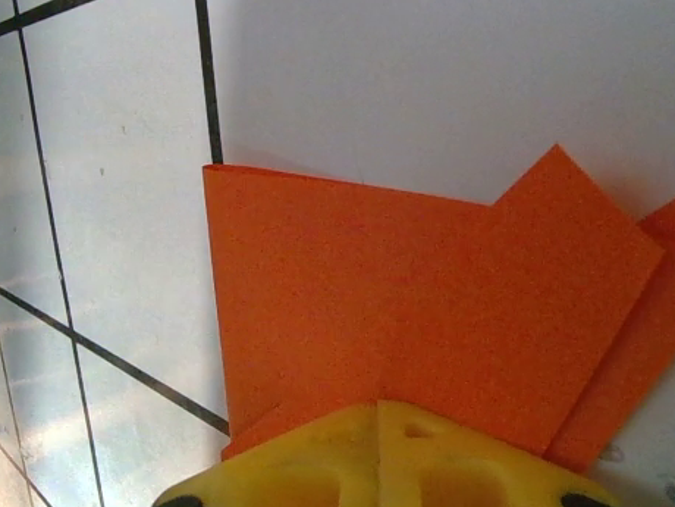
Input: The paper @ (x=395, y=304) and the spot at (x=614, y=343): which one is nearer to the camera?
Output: The paper @ (x=395, y=304) and the spot at (x=614, y=343) differ in depth, and the closer of them is the spot at (x=614, y=343).
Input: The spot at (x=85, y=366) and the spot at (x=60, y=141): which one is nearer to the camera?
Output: The spot at (x=85, y=366) and the spot at (x=60, y=141) differ in depth, and the closer of them is the spot at (x=60, y=141).
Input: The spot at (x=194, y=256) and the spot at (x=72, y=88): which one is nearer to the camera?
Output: The spot at (x=194, y=256) and the spot at (x=72, y=88) differ in depth, and the closer of them is the spot at (x=194, y=256).
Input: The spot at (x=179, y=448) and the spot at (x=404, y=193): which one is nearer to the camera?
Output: The spot at (x=179, y=448) and the spot at (x=404, y=193) differ in depth, and the closer of them is the spot at (x=404, y=193).
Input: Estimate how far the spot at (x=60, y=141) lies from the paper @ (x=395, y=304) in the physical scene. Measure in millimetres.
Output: The straight-line distance between the paper @ (x=395, y=304) and the spot at (x=60, y=141) is 128 mm.
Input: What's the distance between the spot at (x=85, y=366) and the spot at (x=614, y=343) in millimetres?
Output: Straight-line distance, the spot at (x=85, y=366) to the spot at (x=614, y=343): 176 mm.
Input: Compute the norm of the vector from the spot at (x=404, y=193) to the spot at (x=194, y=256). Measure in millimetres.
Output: Going straight from the spot at (x=404, y=193) to the spot at (x=194, y=256) covers 64 mm.
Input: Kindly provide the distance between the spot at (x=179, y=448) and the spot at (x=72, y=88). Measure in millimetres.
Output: As the crow flies, the spot at (x=179, y=448) to the spot at (x=72, y=88) is 100 mm.
